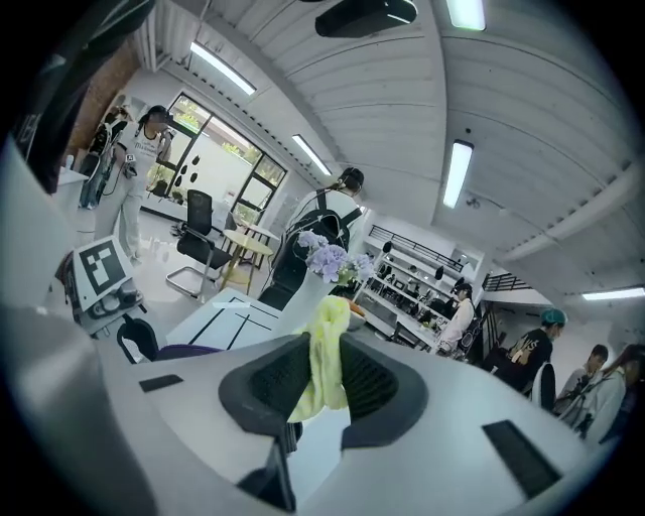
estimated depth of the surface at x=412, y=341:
2.14 metres.
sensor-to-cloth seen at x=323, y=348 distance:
0.09 metres.
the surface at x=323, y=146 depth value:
2.52 metres.
